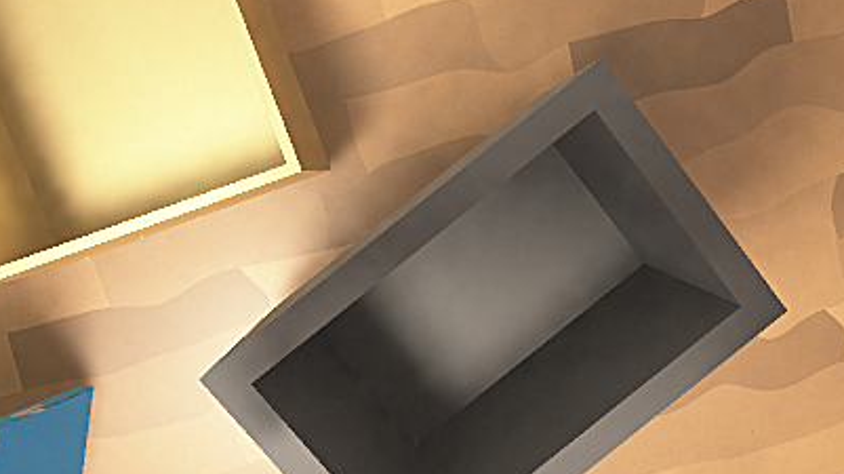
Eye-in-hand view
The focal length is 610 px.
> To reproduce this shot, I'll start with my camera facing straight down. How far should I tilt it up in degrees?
7
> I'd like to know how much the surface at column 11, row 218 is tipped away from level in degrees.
90
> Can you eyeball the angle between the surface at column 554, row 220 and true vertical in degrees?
90
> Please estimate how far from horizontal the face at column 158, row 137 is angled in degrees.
0
